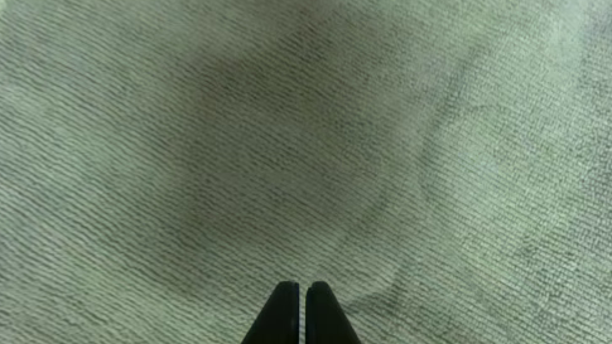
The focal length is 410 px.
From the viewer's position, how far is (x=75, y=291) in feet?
0.463

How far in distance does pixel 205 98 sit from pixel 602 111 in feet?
0.484

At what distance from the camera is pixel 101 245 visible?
0.142m

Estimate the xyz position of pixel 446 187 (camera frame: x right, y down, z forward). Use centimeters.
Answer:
(5.0, 0.5, 14.8)

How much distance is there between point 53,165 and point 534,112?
0.176 metres

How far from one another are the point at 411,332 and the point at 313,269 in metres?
0.040

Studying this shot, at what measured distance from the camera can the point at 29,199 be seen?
0.143 m

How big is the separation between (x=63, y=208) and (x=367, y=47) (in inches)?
4.88

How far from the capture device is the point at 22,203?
0.142 metres

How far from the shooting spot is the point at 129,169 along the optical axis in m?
0.145

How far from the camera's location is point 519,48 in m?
0.153

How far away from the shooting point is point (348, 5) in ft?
0.499

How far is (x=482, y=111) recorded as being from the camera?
0.494ft

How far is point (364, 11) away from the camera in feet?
0.500

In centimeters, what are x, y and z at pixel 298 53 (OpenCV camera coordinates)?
(-0.3, -4.4, 15.0)

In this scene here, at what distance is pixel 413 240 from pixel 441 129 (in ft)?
0.136

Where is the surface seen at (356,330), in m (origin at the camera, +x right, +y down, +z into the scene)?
(0.017, 0.055, 0.144)

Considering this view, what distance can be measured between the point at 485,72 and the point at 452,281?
7.8 centimetres
